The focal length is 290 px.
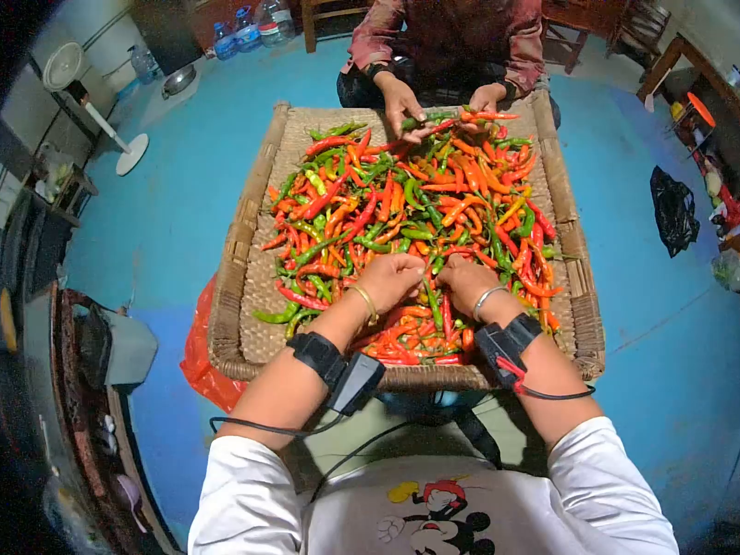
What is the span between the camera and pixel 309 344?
11.20 inches

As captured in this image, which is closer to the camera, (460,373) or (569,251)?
(460,373)

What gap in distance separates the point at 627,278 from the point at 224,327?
1.323 meters

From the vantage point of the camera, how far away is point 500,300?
0.321m

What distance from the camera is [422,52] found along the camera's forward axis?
834 mm

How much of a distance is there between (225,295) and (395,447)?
1.034 feet

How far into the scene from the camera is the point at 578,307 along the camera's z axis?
0.345 meters

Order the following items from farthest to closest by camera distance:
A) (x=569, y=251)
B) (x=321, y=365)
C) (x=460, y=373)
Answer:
1. (x=569, y=251)
2. (x=460, y=373)
3. (x=321, y=365)

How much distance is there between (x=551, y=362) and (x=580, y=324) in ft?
0.451

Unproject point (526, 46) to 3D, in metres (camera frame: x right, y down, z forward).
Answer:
(0.351, -0.555, 0.432)

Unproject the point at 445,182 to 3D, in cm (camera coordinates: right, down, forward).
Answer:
(12.5, -16.1, 45.1)

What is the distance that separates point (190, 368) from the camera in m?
0.805

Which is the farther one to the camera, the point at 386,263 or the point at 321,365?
the point at 386,263

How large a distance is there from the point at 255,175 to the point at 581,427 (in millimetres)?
629

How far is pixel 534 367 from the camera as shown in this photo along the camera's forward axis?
263mm

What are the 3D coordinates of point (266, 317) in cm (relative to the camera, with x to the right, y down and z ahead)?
(-15.9, 6.1, 41.3)

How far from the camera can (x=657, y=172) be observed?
0.904 meters

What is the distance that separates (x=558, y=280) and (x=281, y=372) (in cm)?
43.0

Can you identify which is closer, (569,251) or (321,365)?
(321,365)

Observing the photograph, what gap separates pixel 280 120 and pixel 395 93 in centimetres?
29.0

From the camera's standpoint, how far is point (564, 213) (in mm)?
396

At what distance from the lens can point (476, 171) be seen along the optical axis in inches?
17.46

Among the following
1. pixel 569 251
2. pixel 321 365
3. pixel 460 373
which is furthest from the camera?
pixel 569 251
